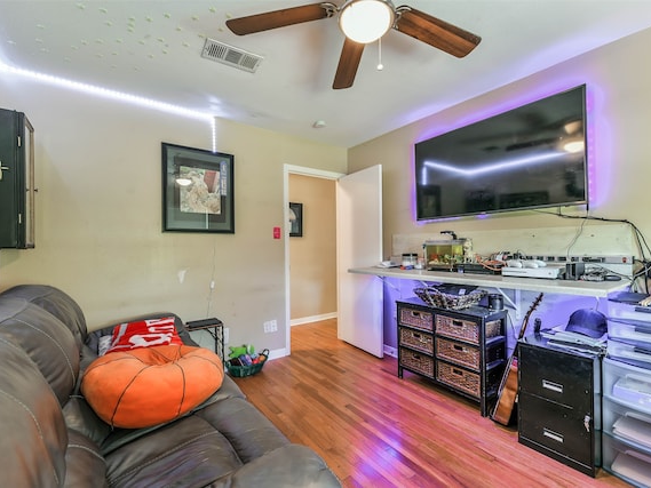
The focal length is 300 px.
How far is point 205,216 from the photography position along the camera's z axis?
9.50 ft

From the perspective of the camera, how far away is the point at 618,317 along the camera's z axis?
159 cm

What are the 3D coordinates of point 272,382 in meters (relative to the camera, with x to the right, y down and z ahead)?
(-0.47, 1.24, 2.71)

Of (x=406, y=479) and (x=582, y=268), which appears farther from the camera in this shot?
(x=582, y=268)

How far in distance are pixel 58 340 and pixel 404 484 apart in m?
1.73

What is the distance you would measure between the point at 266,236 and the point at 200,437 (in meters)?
2.20

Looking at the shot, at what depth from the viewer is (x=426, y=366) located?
250 centimetres

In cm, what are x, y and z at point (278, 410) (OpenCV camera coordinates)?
(-34, 123, 223)

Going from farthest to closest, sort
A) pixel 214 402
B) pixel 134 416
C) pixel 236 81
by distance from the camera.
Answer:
pixel 236 81 → pixel 214 402 → pixel 134 416

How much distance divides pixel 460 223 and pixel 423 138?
945 mm

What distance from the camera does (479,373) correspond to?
214cm

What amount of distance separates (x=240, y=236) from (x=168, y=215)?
2.26 feet

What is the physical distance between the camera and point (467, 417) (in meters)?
2.10

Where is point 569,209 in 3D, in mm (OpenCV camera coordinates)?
(1699, -239, 2102)

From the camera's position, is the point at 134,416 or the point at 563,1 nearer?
the point at 134,416

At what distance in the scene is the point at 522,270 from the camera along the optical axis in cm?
195

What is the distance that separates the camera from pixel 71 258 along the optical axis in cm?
232

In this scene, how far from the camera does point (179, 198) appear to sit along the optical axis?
2.77 meters

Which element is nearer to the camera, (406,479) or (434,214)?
(406,479)

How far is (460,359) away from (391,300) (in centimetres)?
118

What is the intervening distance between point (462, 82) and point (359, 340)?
8.91ft

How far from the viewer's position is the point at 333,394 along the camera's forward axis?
2447mm

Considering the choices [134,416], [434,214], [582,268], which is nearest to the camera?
[134,416]
